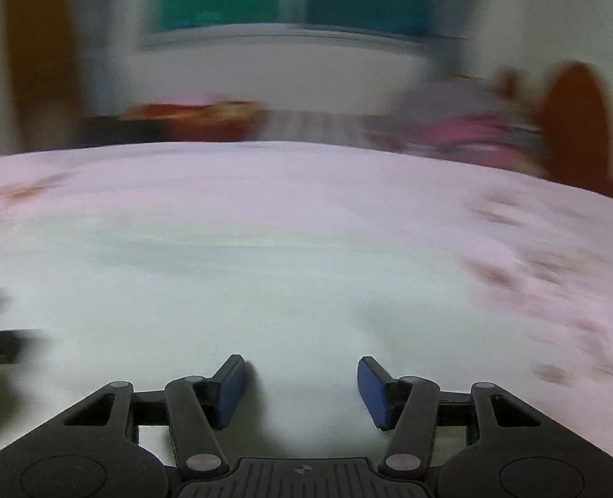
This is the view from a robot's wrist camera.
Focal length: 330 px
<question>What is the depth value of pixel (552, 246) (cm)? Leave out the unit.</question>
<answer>28.0</answer>
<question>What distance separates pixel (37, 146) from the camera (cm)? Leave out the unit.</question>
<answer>172.7</answer>
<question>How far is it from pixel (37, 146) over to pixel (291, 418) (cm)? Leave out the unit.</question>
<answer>258.5</answer>
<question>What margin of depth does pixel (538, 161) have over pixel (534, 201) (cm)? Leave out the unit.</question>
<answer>72.5</answer>
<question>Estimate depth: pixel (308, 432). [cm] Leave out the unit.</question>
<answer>12.3</answer>
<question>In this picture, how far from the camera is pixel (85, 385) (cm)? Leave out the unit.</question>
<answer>14.0</answer>
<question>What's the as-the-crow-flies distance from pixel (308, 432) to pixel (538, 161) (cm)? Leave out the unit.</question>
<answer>139.7</answer>
